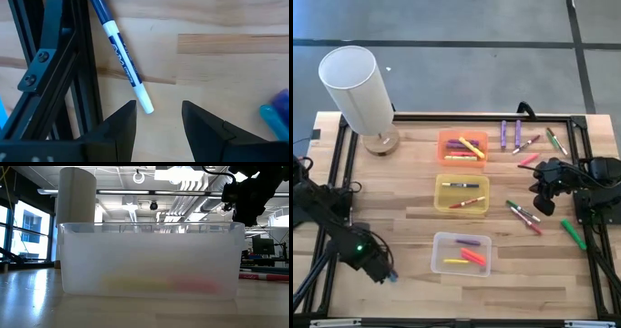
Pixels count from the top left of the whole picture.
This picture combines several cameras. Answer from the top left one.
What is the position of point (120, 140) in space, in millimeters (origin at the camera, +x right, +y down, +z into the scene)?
(-10, 24, 63)

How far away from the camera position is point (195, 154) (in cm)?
8.3

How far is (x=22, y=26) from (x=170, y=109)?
0.173 meters

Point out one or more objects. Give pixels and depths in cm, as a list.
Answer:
- blue-and-white marker [120, 46]: 14.2 cm
- black frame rail [70, 65]: 13.8 cm

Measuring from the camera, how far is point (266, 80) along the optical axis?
4.50 inches

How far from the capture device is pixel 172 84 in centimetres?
14.5

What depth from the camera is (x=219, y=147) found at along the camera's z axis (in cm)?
6.1

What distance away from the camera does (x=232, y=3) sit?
0.105 metres

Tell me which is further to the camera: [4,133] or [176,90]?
[176,90]

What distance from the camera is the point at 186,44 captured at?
0.127 m

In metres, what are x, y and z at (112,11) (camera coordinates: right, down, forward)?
(-0.029, -0.062, 0.141)

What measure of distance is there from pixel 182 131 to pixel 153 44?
3.69 inches

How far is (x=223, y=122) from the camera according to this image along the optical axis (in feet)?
0.241

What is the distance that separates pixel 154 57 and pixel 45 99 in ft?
0.302

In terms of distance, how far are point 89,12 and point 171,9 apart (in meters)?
0.079

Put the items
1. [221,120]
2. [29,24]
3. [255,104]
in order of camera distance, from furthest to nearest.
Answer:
[29,24] → [255,104] → [221,120]

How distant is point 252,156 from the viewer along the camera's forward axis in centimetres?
4.6

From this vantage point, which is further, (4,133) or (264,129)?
(264,129)
